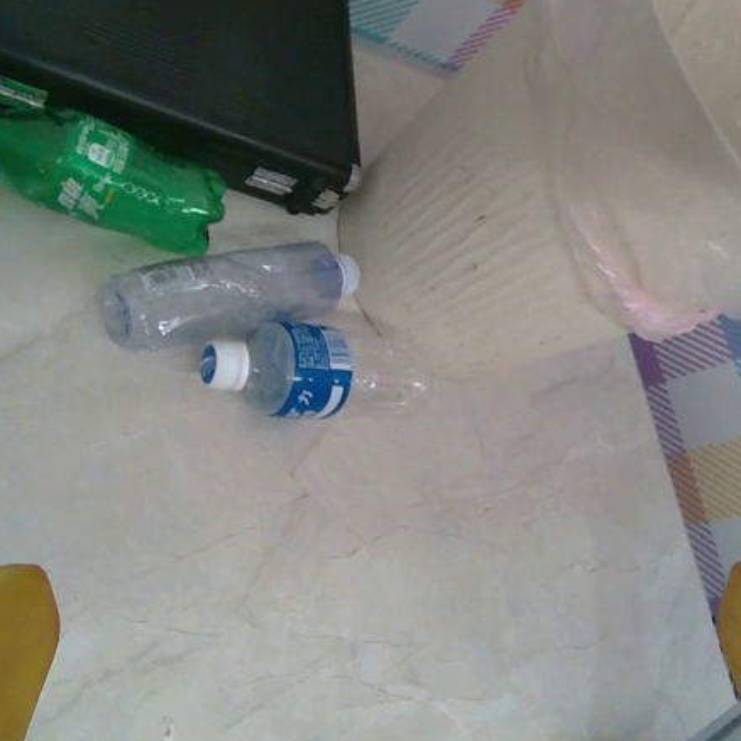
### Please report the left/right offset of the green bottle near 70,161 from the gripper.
It comes to 6.9 inches left.

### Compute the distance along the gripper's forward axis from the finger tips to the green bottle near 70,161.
12.3 inches from the fingertips.

